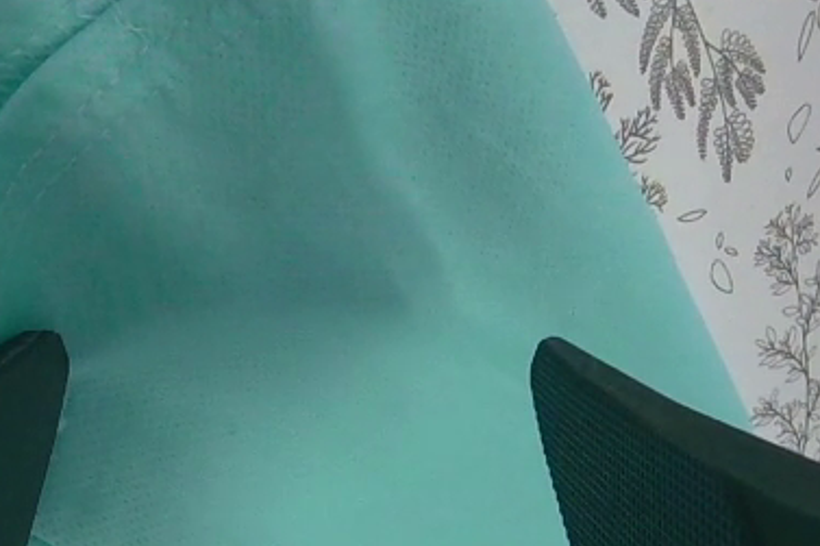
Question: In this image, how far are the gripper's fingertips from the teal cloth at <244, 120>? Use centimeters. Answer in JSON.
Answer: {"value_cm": 4.2}

